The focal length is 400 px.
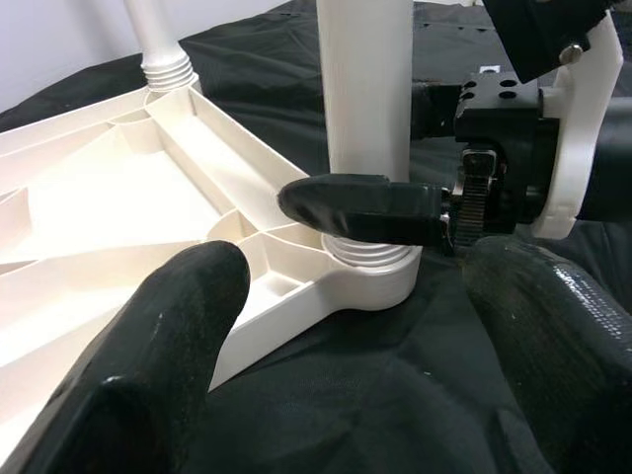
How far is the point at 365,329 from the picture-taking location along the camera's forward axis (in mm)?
192

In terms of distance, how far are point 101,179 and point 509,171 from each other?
0.903 ft

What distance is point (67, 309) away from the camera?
0.682 ft

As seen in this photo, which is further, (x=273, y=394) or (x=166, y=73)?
(x=166, y=73)

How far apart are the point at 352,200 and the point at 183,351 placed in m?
0.10

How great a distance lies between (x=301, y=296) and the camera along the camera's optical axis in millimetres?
179

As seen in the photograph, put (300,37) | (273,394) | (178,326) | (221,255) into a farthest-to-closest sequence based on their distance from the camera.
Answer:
1. (300,37)
2. (273,394)
3. (221,255)
4. (178,326)

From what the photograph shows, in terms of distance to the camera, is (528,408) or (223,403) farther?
(223,403)

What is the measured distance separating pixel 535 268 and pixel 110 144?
0.31 m

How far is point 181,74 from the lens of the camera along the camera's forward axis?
1.087 ft

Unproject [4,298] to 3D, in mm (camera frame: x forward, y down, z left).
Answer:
(196, 30, 155)

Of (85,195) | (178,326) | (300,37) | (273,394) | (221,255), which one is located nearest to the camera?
(178,326)

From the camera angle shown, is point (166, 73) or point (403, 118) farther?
point (166, 73)

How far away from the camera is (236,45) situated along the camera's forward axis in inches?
19.18

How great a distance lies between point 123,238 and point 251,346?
12.7 centimetres

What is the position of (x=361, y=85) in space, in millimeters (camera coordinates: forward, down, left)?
(145, -55, -15)

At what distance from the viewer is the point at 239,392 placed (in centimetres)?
17.5

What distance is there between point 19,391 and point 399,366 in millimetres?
154

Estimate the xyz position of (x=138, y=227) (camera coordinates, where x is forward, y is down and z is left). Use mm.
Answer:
(258, -6, 117)

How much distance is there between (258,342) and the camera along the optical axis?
17.8 centimetres

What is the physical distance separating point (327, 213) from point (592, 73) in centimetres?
9.4

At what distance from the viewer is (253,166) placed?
0.29 meters

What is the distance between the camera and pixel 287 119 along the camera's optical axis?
0.36 m
